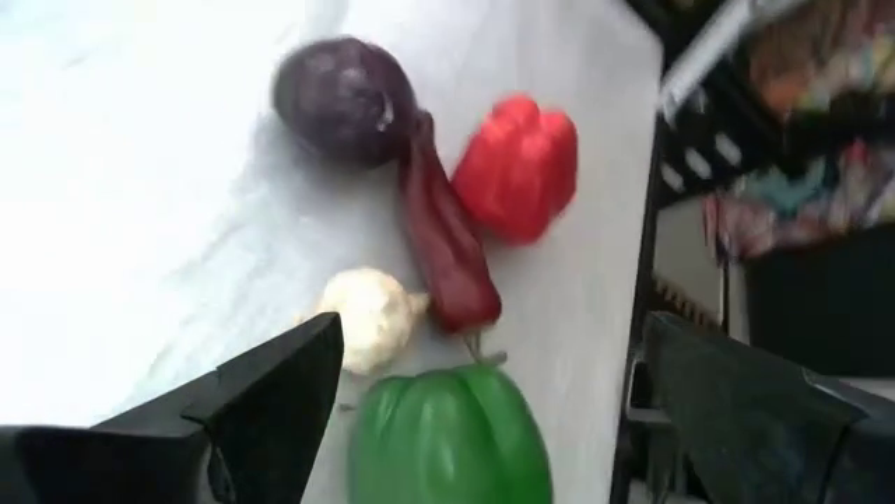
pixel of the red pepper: x=518, y=165
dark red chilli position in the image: x=444, y=238
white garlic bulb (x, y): x=367, y=314
